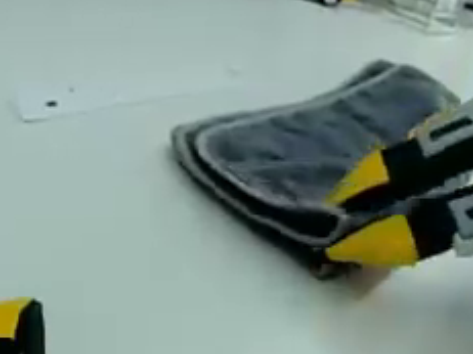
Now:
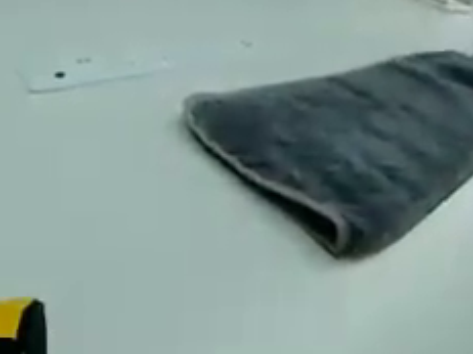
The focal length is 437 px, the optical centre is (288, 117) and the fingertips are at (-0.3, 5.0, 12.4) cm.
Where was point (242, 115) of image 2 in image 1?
[229, 142]
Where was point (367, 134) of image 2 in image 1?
[352, 158]
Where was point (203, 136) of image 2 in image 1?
[191, 165]
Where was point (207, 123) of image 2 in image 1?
[195, 152]
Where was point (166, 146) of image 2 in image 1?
[153, 175]
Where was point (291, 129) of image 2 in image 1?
[278, 156]
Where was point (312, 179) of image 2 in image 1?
[299, 204]
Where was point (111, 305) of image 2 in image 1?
[105, 329]
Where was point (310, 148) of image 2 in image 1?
[296, 173]
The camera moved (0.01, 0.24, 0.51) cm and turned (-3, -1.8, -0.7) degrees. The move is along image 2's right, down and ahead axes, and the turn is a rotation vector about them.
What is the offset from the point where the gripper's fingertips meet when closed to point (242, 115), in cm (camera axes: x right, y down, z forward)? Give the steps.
Match in image 1: (229, 142)
Lens distortion: small
Corrected for the turn = (229, 142) rotated by (3, 1.8, 0.7) degrees = (243, 118)
Shift in y = 118 - 115 = 3 px, too small to triangulate
Depth: about 32.8 cm
Right of the camera = (x - centre x) * depth / focal length = (242 - 288) * 32.8 / 437 = -3.5 cm
Down from the camera = (y - centre y) * depth / focal length = (115 - 117) * 32.8 / 437 = -0.2 cm
From the fingertips = (right, down, depth) - fingertips = (-3.5, -0.2, 32.8) - (-0.3, 5.0, 12.4) = (-3.2, -5.2, 20.4) cm
Would the fingertips close on that exact spot? no
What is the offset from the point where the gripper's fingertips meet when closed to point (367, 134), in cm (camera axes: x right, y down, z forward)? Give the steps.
Match in image 1: (352, 158)
Lens distortion: small
Corrected for the turn = (352, 158) rotated by (3, 1.8, 0.7) degrees = (365, 136)
Shift in x = 365 - 367 = -2 px, too small to triangulate
Depth: about 35.2 cm
Right of the camera = (x - centre x) * depth / focal length = (367 - 288) * 35.2 / 437 = 6.4 cm
Down from the camera = (y - centre y) * depth / focal length = (134 - 117) * 35.2 / 437 = 1.4 cm
From the fingertips = (right, down, depth) - fingertips = (6.4, 1.4, 35.2) - (-0.3, 5.0, 12.4) = (6.7, -3.6, 22.8) cm
Would the fingertips close on that exact spot? no
